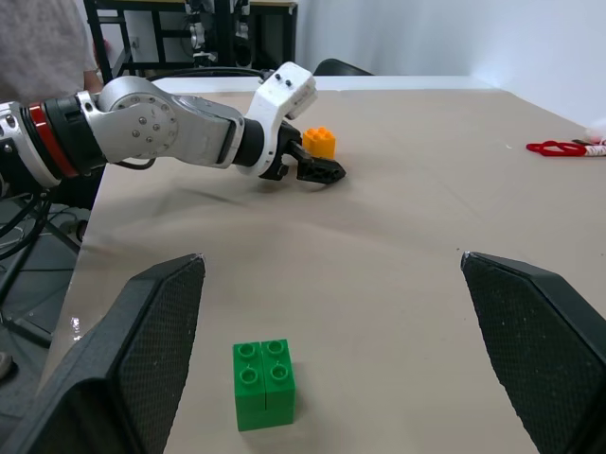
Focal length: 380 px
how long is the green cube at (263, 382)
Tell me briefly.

Roughly 4.7 cm.

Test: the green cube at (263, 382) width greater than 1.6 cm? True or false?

True.

